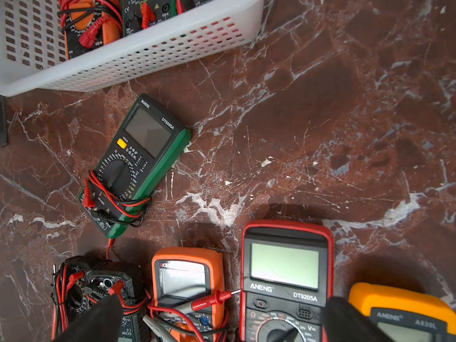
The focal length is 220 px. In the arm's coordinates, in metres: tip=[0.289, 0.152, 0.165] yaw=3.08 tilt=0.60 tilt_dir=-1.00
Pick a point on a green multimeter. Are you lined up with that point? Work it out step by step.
Green multimeter: pixel (152, 138)
Where the gripper would land if lowered vertically: (269, 239)
Offset right in the image ≈ -0.146 m
Offset up in the image ≈ 0.102 m
Image right, in the arm's axes = (cos(yaw), sin(yaw)) = (cos(3.08), sin(3.08)) = (-0.998, 0.062)
Image up, in the arm's axes = (-sin(yaw), cos(yaw)) = (-0.062, -0.998)
Move = offset right × image right + offset up × image up = -0.146 × (-0.998, 0.062) + 0.102 × (-0.062, -0.998) = (0.139, -0.111) m
Goal = tip + move = (0.289, 0.152) + (0.139, -0.111) = (0.428, 0.041) m
Distance to move = √(0.139² + (-0.111)²) = 0.178 m
Lined up (within 0.02 m)? 0.178 ≥ 0.02, so no
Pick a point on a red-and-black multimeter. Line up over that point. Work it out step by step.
Red-and-black multimeter: pixel (286, 257)
Where the gripper would land if lowered vertically: (269, 239)
Offset right in the image ≈ 0.016 m
Offset up in the image ≈ -0.015 m
Image right, in the arm's axes = (cos(yaw), sin(yaw)) = (cos(3.08), sin(3.08)) = (-0.998, 0.062)
Image up, in the arm's axes = (-sin(yaw), cos(yaw)) = (-0.062, -0.998)
Move = offset right × image right + offset up × image up = 0.016 × (-0.998, 0.062) + (-0.015) × (-0.062, -0.998) = (-0.015, 0.016) m
Goal = tip + move = (0.289, 0.152) + (-0.015, 0.016) = (0.274, 0.168) m
Distance to move = √((-0.015)² + 0.016²) = 0.022 m
Already lined up (within 0.02 m)? 0.022 ≥ 0.02, so no
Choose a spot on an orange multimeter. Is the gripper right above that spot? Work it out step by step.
Orange multimeter: pixel (188, 269)
Where the gripper would land if lowered vertically: (269, 239)
Offset right in the image ≈ -0.085 m
Offset up in the image ≈ -0.036 m
Image right, in the arm's axes = (cos(yaw), sin(yaw)) = (cos(3.08), sin(3.08)) = (-0.998, 0.062)
Image up, in the arm's axes = (-sin(yaw), cos(yaw)) = (-0.062, -0.998)
Move = offset right × image right + offset up × image up = -0.085 × (-0.998, 0.062) + (-0.036) × (-0.062, -0.998) = (0.087, 0.031) m
Goal = tip + move = (0.289, 0.152) + (0.087, 0.031) = (0.376, 0.183) m
Distance to move = √(0.087² + 0.031²) = 0.092 m
Lined up (within 0.02 m)? 0.092 ≥ 0.02, so no
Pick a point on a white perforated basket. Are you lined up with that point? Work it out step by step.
White perforated basket: pixel (23, 38)
Where the gripper would land if lowered vertically: (269, 239)
Offset right in the image ≈ -0.314 m
Offset up in the image ≈ 0.228 m
Image right, in the arm's axes = (cos(yaw), sin(yaw)) = (cos(3.08), sin(3.08)) = (-0.998, 0.062)
Image up, in the arm's axes = (-sin(yaw), cos(yaw)) = (-0.062, -0.998)
Move = offset right × image right + offset up × image up = -0.314 × (-0.998, 0.062) + 0.228 × (-0.062, -0.998) = (0.299, -0.247) m
Goal = tip + move = (0.289, 0.152) + (0.299, -0.247) = (0.588, -0.095) m
Distance to move = √(0.299² + (-0.247)²) = 0.388 m
Lined up (within 0.02 m)? 0.388 ≥ 0.02, so no
